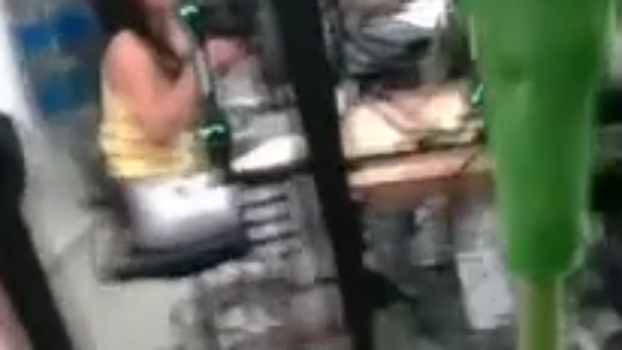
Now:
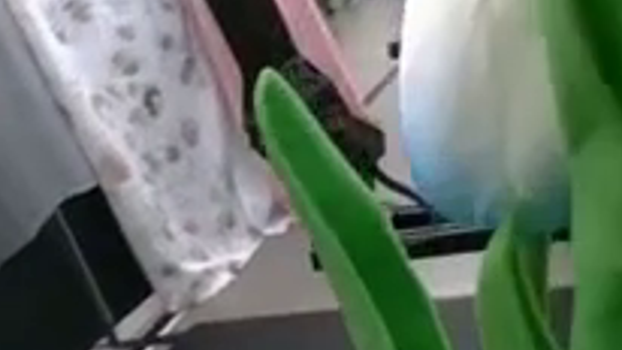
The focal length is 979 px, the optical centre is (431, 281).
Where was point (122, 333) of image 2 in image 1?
out of view
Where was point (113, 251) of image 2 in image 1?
out of view
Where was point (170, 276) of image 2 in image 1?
out of view
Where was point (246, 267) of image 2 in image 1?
out of view
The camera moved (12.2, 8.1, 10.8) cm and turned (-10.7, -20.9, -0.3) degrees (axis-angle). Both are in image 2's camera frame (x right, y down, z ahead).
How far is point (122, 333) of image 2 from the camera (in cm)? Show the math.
Same point in image 1: out of view, so can't triangulate
Estimated depth: about 275.7 cm
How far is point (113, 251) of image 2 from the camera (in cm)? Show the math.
Same point in image 1: out of view, so can't triangulate
Estimated depth: about 278.4 cm
